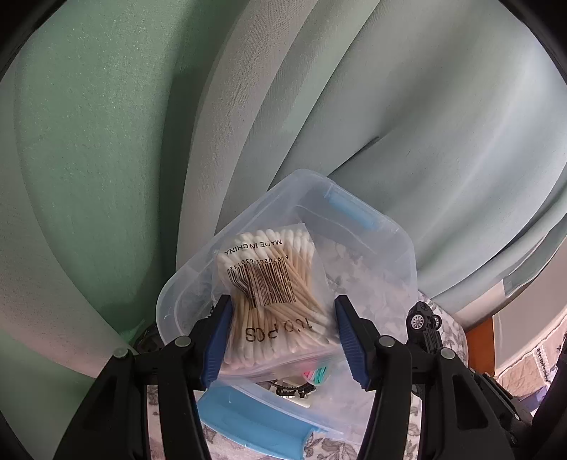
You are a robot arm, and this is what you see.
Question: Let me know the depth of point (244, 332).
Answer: I'd say 9 centimeters.

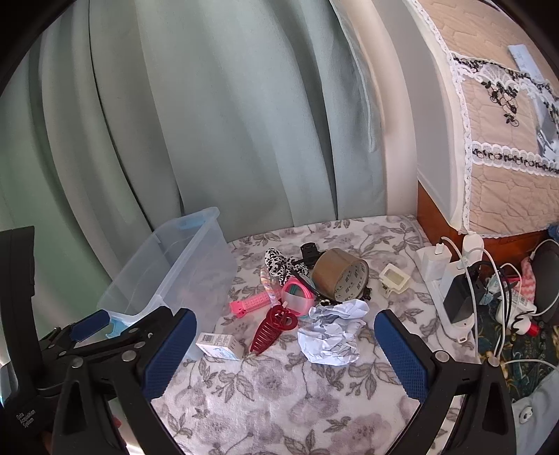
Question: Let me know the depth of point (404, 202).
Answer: I'd say 48 centimeters.

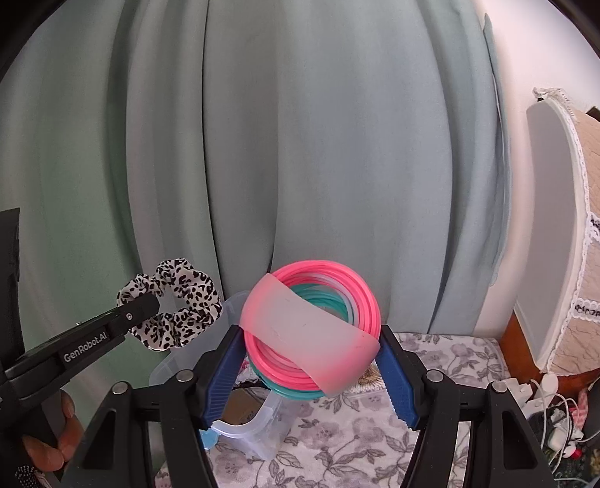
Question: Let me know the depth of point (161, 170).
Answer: I'd say 35 centimeters.

